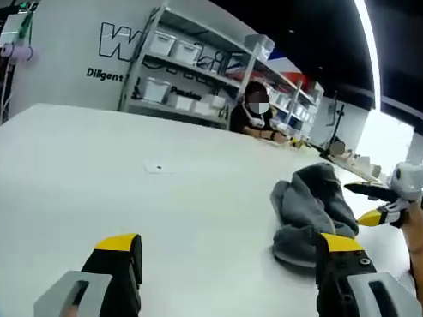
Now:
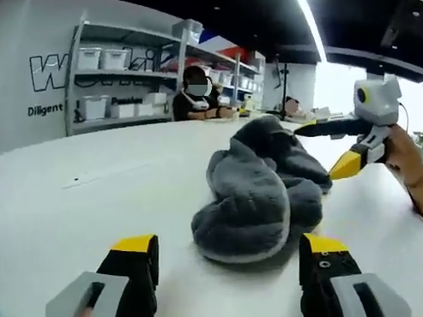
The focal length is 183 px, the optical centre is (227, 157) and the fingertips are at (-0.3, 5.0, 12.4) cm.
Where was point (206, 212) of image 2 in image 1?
[288, 230]
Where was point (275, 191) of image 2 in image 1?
[329, 228]
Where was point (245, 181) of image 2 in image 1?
[312, 216]
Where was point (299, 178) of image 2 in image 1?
[342, 223]
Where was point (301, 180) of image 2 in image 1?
[343, 225]
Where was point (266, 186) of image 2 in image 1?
[323, 223]
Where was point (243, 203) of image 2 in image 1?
[314, 232]
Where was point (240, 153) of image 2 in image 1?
[301, 189]
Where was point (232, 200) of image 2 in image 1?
[310, 228]
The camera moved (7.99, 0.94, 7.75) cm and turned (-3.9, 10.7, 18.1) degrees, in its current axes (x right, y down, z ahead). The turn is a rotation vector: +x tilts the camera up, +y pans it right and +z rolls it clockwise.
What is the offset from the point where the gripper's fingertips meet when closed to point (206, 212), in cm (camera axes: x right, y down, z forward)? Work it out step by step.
Same point in image 1: (288, 230)
Lens distortion: too large to triangulate
Depth ≈ 15.7 cm
Right of the camera = (x - centre x) * depth / focal length = (206 - 227) * 15.7 / 183 = -1.8 cm
Down from the camera = (y - centre y) * depth / focal length = (212 - 157) * 15.7 / 183 = 4.7 cm
From the fingertips = (right, down, depth) - fingertips = (-1.8, 4.7, 15.7) - (-0.3, 5.0, 12.4) = (-1.5, -0.3, 3.3) cm
Is that point where the fingertips would close? no
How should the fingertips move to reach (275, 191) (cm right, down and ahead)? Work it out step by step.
Same point in image 1: (329, 228)
Lens distortion: too large to triangulate
Depth ≈ 16.7 cm
Right of the camera ≈ 4.6 cm
Down from the camera ≈ 3.2 cm
From the fingertips = (right, down, depth) - fingertips = (4.6, 3.2, 16.7) - (-0.3, 5.0, 12.4) = (4.9, -1.8, 4.3) cm
Is that point where the fingertips would close? no
